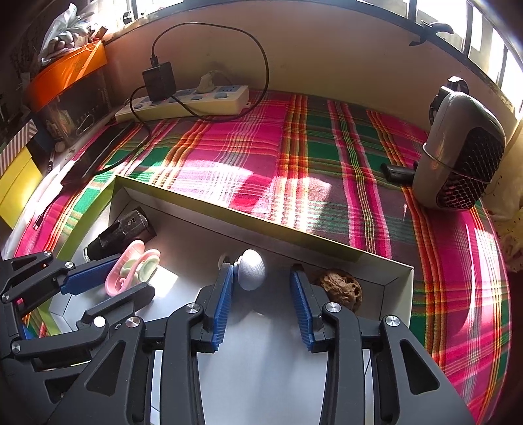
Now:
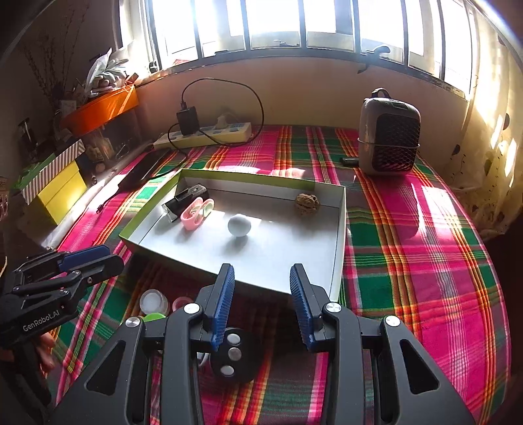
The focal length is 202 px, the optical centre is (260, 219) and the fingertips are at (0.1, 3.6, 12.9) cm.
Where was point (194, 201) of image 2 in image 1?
[129, 248]
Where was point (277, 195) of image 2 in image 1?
[279, 250]
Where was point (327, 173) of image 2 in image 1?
[366, 195]
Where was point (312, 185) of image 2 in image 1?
[354, 253]
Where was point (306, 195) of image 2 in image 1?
[343, 281]
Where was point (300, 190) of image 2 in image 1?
[329, 257]
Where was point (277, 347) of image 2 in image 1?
out of view
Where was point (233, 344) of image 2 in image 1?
out of view
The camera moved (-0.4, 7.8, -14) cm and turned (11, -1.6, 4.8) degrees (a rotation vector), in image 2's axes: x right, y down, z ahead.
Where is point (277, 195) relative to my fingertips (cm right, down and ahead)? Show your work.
Same point in image 1: (279, 250)
Lens distortion: small
With the camera's turn undone = (279, 250) rotated by (-11, 1.6, -4.8) degrees = (290, 289)
Parallax in y = 289 − 195 = 94 px
Pixels from centre = 289 − 219 = 70 px
Depth = (focal length × move down − pixels from centre × move ahead) / parallax = (202 × 7.8 − 70 × (-14)) / 94 = (1575.6 − (-980)) / 94 = 2555.6 / 94 = 27.2 cm
Right of the camera = (x − centre x) × depth / focal length = (277 − 260) × 27.2 / 202 = 2.3 cm
Down from the camera = (y − centre y) × depth / focal length = (195 − 219) × 27.2 / 202 = -3.2 cm
From the fingertips = (right, down, depth) − fingertips = (2.3, -3.2, 27.2) − (0.1, 3.6, 12.9) = (2.2, -6.8, 14.3) cm
Would the fingertips close on that exact spot? no
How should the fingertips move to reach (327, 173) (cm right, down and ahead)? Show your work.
Same point in image 1: (366, 195)
Lens distortion: large, but it mostly cancels out here
With the camera's turn undone = (366, 195) rotated by (-11, 1.6, -4.8) degrees = (372, 225)
Parallax in y = 225 − 173 = 52 px
Pixels from centre = 225 − 219 = 6 px
Depth = (focal length × move down − pixels from centre × move ahead) / parallax = (202 × 7.8 − 6 × (-14)) / 52 = (1575.6 − (-84)) / 52 = 1659.6 / 52 = 31.9 cm
Right of the camera ≈ 11.3 cm
Down from the camera ≈ -7.7 cm
From the fingertips = (right, down, depth) − fingertips = (11.3, -7.7, 31.9) − (0.1, 3.6, 12.9) = (11.2, -11.3, 19.0) cm
Would the fingertips close on that exact spot? no
